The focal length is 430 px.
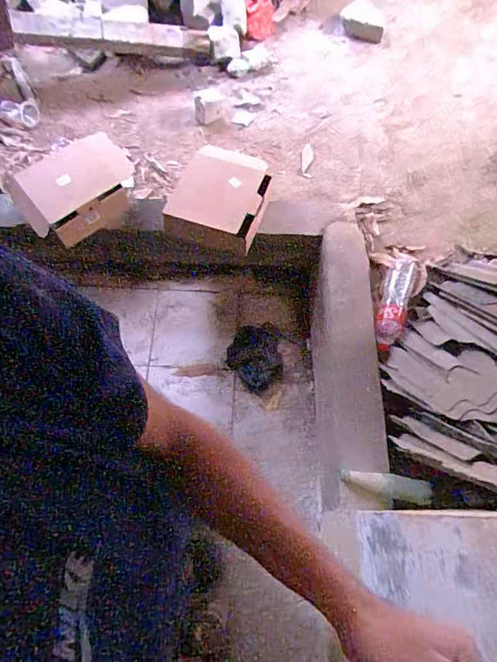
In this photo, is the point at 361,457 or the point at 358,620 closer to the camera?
the point at 358,620

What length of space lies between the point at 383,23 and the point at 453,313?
147.7cm

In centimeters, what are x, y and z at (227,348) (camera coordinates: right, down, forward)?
(-7.4, 6.1, 150.5)

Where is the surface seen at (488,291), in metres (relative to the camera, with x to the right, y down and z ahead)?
(0.631, -0.104, 1.126)

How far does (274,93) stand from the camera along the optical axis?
1.741 meters

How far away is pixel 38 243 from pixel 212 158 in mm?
633

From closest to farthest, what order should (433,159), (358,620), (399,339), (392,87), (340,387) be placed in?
1. (358,620)
2. (399,339)
3. (340,387)
4. (433,159)
5. (392,87)

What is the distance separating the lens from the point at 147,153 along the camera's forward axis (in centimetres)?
170.4

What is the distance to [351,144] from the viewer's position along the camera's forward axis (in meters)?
1.638

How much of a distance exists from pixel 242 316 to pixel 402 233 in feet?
2.061

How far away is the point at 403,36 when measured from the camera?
188.7cm

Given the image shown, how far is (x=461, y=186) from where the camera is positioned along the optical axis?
151.3 cm

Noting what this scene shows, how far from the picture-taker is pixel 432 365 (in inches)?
43.54

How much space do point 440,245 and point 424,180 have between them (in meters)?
0.253

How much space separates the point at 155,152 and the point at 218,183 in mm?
526

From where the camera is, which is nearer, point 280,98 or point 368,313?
point 368,313

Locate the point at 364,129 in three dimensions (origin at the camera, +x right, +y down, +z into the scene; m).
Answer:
(0.453, -0.789, 1.669)

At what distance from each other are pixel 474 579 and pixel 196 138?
1.683m

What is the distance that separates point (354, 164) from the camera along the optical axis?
1590 mm

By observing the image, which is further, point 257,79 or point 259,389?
point 257,79

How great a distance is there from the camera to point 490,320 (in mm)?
1099

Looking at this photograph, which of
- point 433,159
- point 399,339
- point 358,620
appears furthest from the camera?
point 433,159

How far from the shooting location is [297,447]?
4.537 feet
